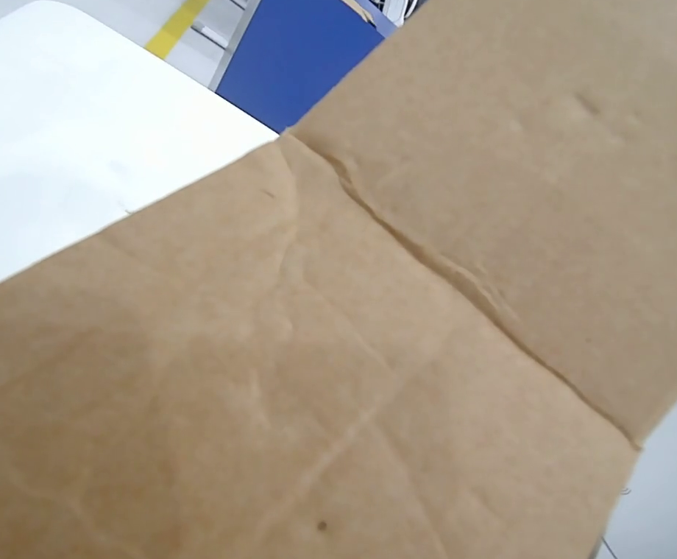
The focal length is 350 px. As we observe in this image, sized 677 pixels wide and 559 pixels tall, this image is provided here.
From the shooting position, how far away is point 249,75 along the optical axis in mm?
995

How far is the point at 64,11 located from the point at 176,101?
0.186 meters

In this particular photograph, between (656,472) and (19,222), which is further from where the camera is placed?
(656,472)

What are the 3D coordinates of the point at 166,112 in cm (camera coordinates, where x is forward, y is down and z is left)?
(46.1, -23.0, 23.6)

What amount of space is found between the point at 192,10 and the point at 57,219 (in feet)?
7.942

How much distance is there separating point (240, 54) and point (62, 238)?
883mm

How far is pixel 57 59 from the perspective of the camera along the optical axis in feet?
1.264

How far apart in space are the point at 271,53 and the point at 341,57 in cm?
20.0

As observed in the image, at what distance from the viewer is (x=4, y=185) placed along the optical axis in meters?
0.291

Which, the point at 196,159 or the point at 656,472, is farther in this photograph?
the point at 196,159

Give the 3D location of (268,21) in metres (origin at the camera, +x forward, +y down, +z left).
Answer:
(0.889, -0.684, 0.186)

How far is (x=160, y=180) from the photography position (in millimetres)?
404

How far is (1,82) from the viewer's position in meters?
0.328

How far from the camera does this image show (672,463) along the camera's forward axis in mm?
310

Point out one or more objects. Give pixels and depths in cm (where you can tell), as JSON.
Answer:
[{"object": "table", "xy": [9, 129], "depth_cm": 31.4}, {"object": "carton", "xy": [334, 351]}]

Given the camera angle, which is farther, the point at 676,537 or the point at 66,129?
the point at 66,129

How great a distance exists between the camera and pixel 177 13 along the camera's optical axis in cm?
191.1

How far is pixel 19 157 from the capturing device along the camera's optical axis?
0.309m
